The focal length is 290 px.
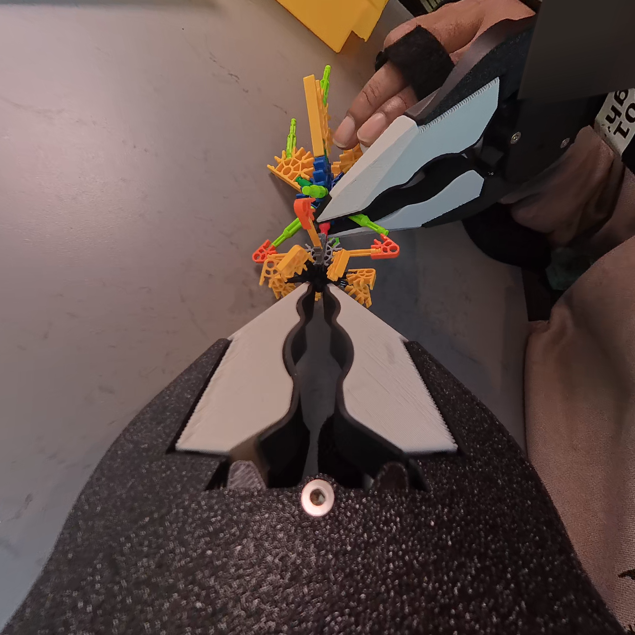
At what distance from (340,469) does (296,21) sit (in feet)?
1.31

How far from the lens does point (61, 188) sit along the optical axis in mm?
135

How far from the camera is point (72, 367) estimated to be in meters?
0.12

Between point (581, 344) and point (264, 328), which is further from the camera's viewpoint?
point (581, 344)

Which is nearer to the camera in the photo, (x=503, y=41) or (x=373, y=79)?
(x=503, y=41)

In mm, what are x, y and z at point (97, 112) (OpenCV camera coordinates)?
(-118, -110, 155)

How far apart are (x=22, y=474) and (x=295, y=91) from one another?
0.30 m

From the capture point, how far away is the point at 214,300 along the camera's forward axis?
15.2 cm

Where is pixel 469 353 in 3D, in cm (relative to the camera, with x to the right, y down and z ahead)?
(12.8, 3.0, 23.9)

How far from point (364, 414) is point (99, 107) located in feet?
0.68

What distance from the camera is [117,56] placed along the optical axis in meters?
0.17

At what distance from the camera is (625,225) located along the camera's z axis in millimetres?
281

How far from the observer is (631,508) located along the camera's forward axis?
18.1 centimetres

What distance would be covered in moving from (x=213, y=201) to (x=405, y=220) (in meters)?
0.11

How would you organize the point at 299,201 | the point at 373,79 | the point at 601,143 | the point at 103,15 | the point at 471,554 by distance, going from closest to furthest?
1. the point at 471,554
2. the point at 299,201
3. the point at 373,79
4. the point at 103,15
5. the point at 601,143

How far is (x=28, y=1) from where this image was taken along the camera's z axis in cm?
15.7

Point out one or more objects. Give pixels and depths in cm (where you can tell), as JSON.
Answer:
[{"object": "rod-and-connector toy model", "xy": [316, 211]}, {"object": "grey counter", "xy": [111, 196], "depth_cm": 14.5}]

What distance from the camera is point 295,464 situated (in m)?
0.14
